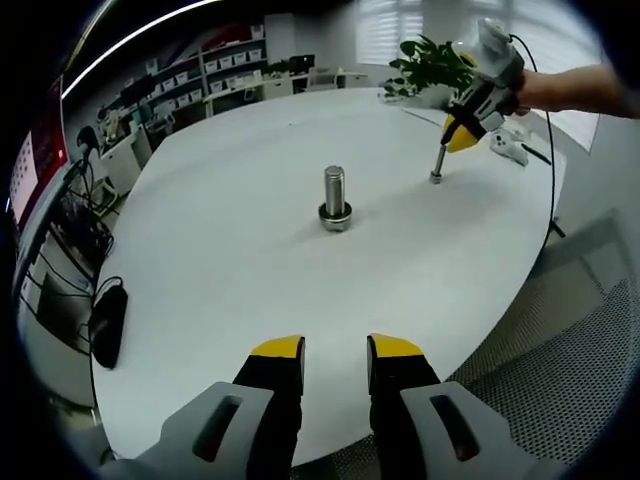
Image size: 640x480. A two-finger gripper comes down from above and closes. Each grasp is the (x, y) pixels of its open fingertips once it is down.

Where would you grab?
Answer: [[314, 186], [359, 204]]

